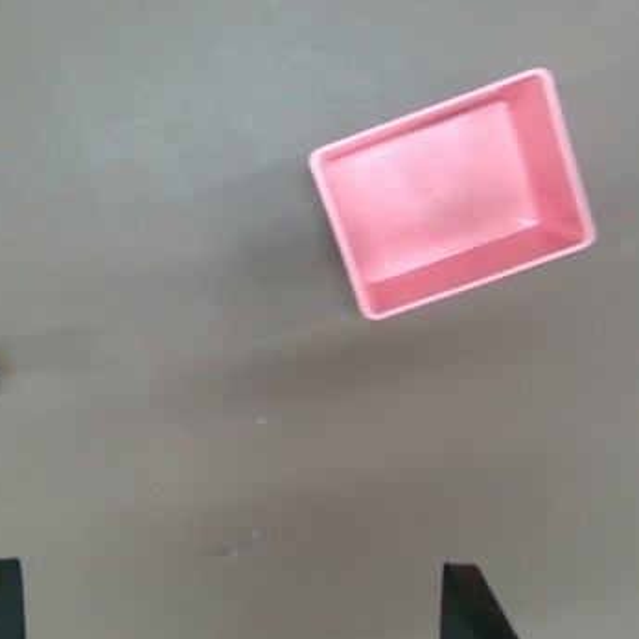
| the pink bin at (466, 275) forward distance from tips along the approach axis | 29.2 centimeters. |
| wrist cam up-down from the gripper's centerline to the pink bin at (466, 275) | 5.6 centimeters up. |
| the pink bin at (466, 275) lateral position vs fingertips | 12.7 centimeters right. |
